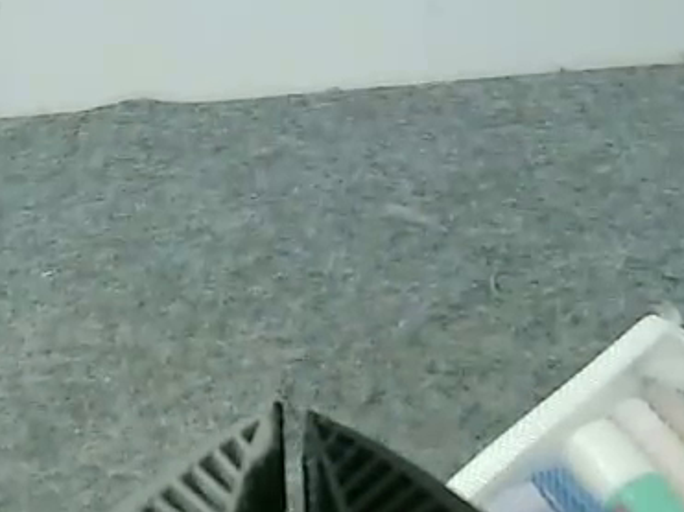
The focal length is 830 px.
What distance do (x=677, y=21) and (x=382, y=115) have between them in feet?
0.529

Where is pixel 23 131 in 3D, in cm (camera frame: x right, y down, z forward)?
(-15.1, -5.9, 40.3)

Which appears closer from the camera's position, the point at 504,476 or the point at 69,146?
the point at 504,476

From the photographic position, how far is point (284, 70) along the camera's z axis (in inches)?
17.00

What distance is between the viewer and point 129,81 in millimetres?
434

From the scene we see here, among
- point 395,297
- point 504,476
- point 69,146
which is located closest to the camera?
point 504,476

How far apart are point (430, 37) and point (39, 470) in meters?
0.281

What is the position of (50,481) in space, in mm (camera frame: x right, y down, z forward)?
(-85, 66, 243)

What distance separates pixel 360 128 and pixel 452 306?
12.2 centimetres

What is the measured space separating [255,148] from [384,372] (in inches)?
5.80

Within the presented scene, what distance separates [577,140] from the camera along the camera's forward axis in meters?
0.354

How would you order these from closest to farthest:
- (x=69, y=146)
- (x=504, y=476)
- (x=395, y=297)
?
(x=504, y=476), (x=395, y=297), (x=69, y=146)

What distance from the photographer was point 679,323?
0.276 metres

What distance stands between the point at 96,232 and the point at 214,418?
0.383ft

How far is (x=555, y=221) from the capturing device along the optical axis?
1.033 feet

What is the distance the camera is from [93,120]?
0.404 m

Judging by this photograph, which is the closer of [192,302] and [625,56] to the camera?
[192,302]

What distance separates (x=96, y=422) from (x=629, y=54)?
12.54 inches

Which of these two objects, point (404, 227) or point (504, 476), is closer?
point (504, 476)

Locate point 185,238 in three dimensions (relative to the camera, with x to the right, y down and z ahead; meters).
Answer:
(-0.061, -0.007, 0.328)

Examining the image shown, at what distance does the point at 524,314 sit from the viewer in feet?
0.924

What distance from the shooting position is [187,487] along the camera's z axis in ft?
0.344

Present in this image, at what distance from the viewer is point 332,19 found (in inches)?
16.51
